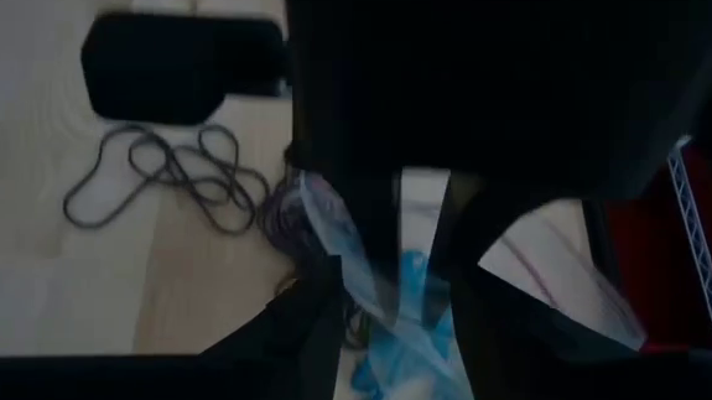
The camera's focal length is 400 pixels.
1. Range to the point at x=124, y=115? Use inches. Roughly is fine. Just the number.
4
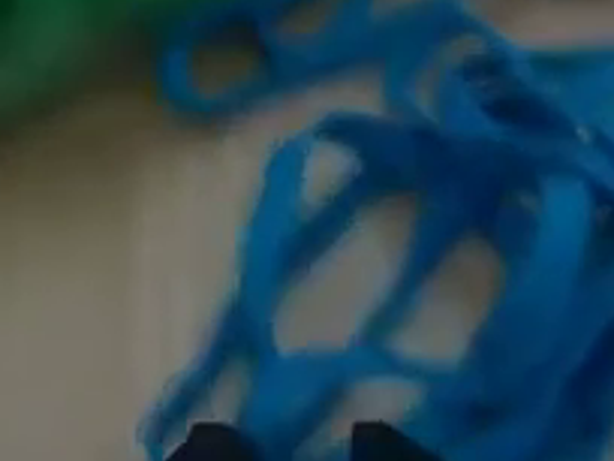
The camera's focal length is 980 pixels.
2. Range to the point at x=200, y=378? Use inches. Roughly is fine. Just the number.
5
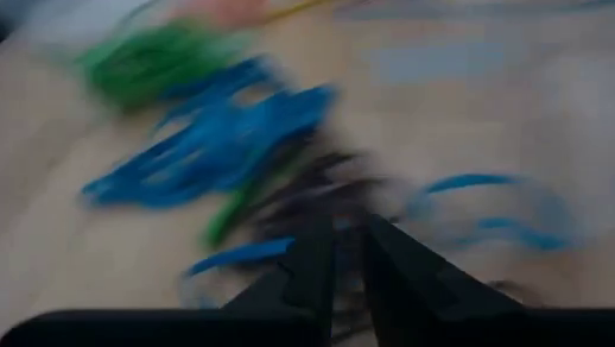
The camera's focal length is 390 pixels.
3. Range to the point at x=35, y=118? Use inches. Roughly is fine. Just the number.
11
